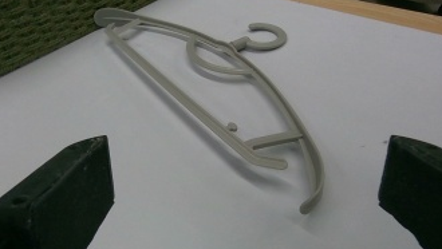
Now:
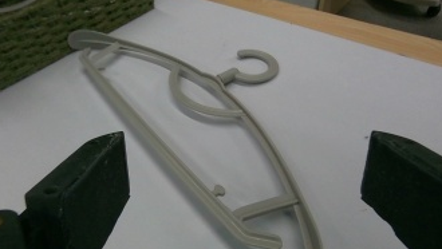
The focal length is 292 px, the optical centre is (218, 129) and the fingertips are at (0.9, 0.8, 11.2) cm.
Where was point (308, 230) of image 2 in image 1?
[311, 156]
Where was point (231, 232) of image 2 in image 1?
[242, 160]
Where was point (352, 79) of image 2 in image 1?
[356, 46]
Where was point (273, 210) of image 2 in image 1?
[280, 142]
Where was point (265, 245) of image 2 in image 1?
[273, 165]
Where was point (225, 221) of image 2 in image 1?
[238, 148]
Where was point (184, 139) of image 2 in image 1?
[200, 94]
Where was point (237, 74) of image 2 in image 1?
[248, 42]
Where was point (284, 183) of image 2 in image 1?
[290, 123]
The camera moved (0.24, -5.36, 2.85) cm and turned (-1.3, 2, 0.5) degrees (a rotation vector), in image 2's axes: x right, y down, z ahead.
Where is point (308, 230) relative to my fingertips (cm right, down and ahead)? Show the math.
Same point in image 1: (311, 156)
Lens distortion: small
With the camera's turn undone = (311, 156) rotated by (1.3, -2, -0.5) degrees = (300, 148)
Parallax in y = 148 - 230 = -82 px
Pixels from centre = 148 - 129 = 19 px
Depth = (focal length × move down - pixels from centre × move ahead) / parallax = (292 × (-5.36) - 19 × 2.85) / (-82) = (-1565.12 - 54.15) / (-82) = -1619.27 / (-82) = 19.7 cm
Right of the camera = (x - centre x) × depth / focal length = (308 - 218) × 19.7 / 292 = 6.1 cm
Down from the camera = (y - centre y) × depth / focal length = (230 - 129) × 19.7 / 292 = 6.8 cm
Offset = (right, down, depth) - fingertips = (6.1, 6.8, 19.7) - (0.9, 0.8, 11.2) = (5.2, 6.0, 8.5) cm
Would the fingertips close on that exact spot? no
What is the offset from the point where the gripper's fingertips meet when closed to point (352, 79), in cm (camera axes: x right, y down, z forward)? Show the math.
Same point in image 1: (356, 46)
Lens distortion: small
With the camera's turn undone = (356, 46) rotated by (1.3, -2, -0.5) degrees = (344, 39)
Parallax in y = 39 - 79 = -40 px
Pixels from centre = 39 - 129 = -90 px
Depth = (focal length × move down - pixels from centre × move ahead) / parallax = (292 × (-5.36) - (-90) × 2.85) / (-40) = (-1565.12 - (-256.5)) / (-40) = -1308.62 / (-40) = 32.7 cm
Right of the camera = (x - centre x) × depth / focal length = (352 - 218) × 32.7 / 292 = 15.0 cm
Down from the camera = (y - centre y) × depth / focal length = (79 - 129) × 32.7 / 292 = -5.6 cm
Offset = (right, down, depth) - fingertips = (15.0, -5.6, 32.7) - (0.9, 0.8, 11.2) = (14.1, -6.4, 21.5) cm
Would the fingertips close on that exact spot? no
